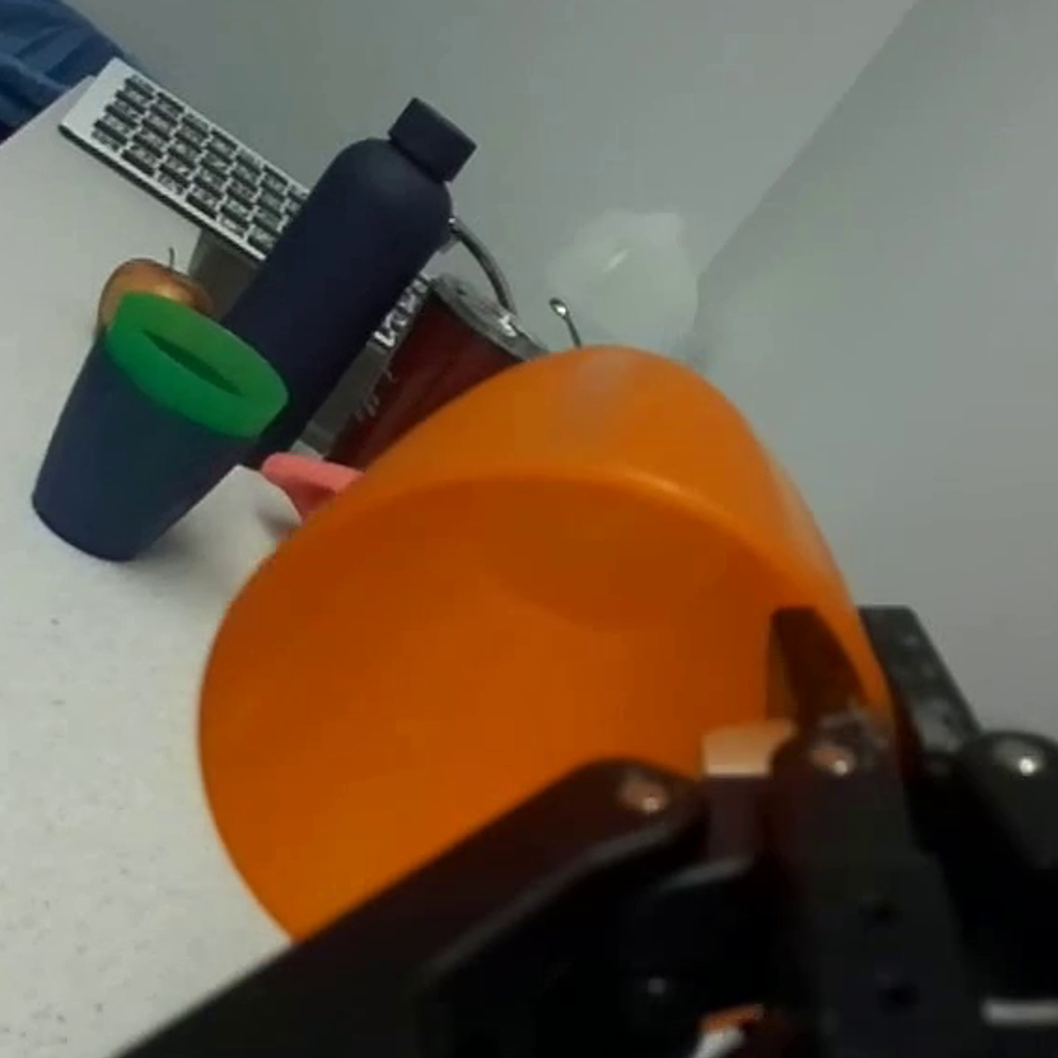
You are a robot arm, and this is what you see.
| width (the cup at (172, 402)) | 7cm |
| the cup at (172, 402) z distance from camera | 54cm |
